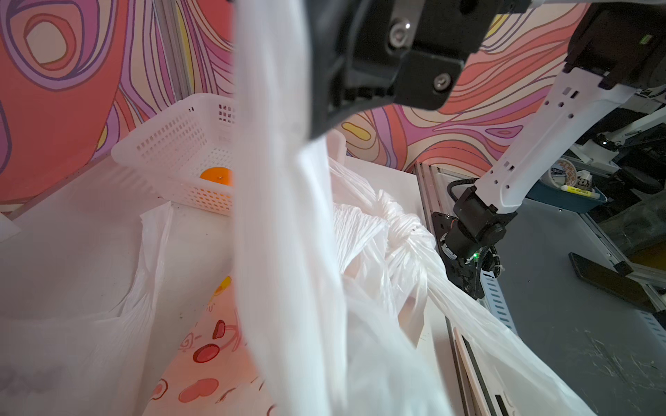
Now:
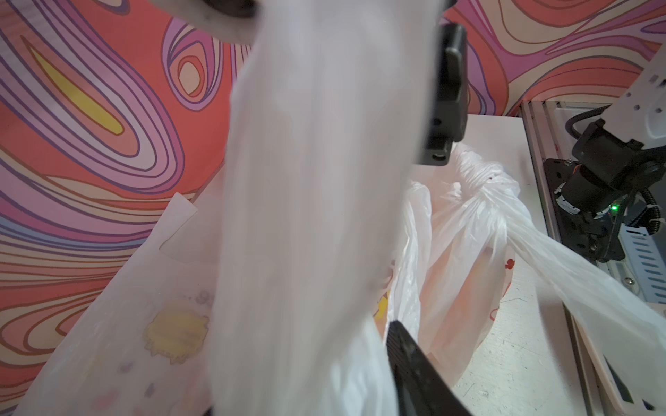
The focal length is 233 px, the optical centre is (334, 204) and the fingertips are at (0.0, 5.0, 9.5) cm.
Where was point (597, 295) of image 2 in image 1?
[505, 348]
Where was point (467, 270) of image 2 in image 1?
[394, 319]
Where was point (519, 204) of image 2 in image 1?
[437, 257]
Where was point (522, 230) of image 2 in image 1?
[440, 282]
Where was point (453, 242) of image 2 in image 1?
[381, 292]
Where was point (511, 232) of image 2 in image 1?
[430, 283]
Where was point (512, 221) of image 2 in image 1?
[431, 272]
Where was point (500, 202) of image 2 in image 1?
[422, 254]
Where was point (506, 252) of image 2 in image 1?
[426, 303]
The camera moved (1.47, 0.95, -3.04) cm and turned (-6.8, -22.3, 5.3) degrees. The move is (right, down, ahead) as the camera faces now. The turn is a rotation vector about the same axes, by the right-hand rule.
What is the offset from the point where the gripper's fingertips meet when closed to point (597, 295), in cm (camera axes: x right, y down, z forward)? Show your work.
In image 1: (505, 348)
Lens distortion: small
With the camera's turn undone = (505, 348) rotated by (6.8, 22.3, -5.3) degrees = (708, 347)
Parallax in x = 708 - 597 = 111 px
Pixels from centre = 708 - 334 = 374 px
Depth = (focal length * move right - pixels from centre * move ahead) / parallax = (233 * 1.47 - 374 * (-3.04)) / 111 = (342.51 - (-1136.96)) / 111 = 1479.47 / 111 = 13.3 cm
Right of the camera: about 15.1 cm
Down from the camera: about 4.9 cm
From the fingertips = (right, down, depth) - fingertips = (15.1, 4.9, 13.3) - (0.0, 5.0, 9.5) = (15.1, -0.1, 3.8) cm
Is that point where the fingertips would close? no
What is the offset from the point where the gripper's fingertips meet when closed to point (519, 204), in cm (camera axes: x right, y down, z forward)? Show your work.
In image 1: (437, 257)
Lens distortion: small
With the camera's turn undone = (437, 257) rotated by (6.8, 22.3, -5.3) degrees = (577, 223)
Parallax in x = 577 - 519 = 58 px
Pixels from centre = 577 - 334 = 243 px
Depth = (focal length * move right - pixels from centre * move ahead) / parallax = (233 * 1.47 - 243 * (-3.04)) / 58 = (342.51 - (-738.72)) / 58 = 1081.23 / 58 = 18.6 cm
Right of the camera = (x - centre x) * depth / focal length = (519 - 334) * 18.6 / 233 = 14.8 cm
Down from the camera = (y - centre y) * depth / focal length = (204 - 204) * 18.6 / 233 = 0.0 cm
From the fingertips = (right, down, depth) - fingertips = (14.8, 0.0, 18.6) - (0.0, 5.0, 9.5) = (14.8, -5.0, 9.1) cm
Is that point where the fingertips would close? no
